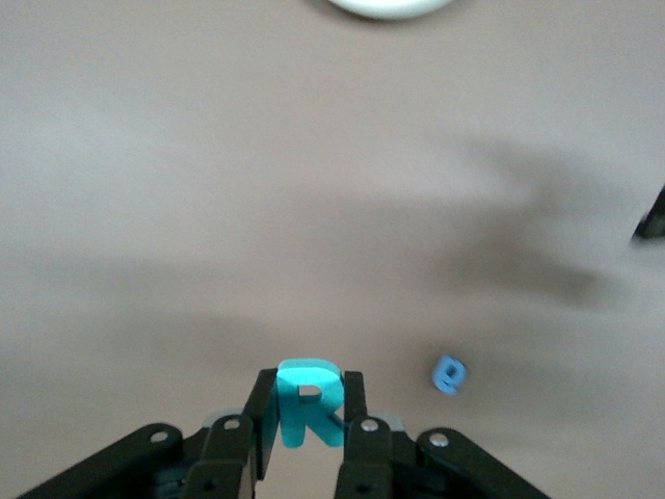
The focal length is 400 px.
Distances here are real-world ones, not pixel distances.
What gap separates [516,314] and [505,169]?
0.138 m

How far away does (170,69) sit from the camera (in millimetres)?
373

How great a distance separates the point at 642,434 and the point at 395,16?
1.526 ft

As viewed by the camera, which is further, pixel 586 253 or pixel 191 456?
pixel 586 253

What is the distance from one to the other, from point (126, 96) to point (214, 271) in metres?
0.184

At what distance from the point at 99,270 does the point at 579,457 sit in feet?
1.650

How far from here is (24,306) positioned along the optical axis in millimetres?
386

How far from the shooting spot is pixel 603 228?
382mm

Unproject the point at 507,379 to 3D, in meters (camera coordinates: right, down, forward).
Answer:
(0.167, 0.123, 0.390)

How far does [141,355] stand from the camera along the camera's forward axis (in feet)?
1.274

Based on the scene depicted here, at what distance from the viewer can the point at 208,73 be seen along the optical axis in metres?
0.373

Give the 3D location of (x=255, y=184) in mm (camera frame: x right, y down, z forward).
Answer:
(-76, -65, 379)

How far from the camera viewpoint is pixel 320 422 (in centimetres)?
14.4

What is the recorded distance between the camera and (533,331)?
0.387 metres

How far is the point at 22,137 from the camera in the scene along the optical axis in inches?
14.83

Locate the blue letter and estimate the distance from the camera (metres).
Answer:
(448, 375), 0.382 metres

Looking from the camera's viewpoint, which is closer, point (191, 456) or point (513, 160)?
point (191, 456)
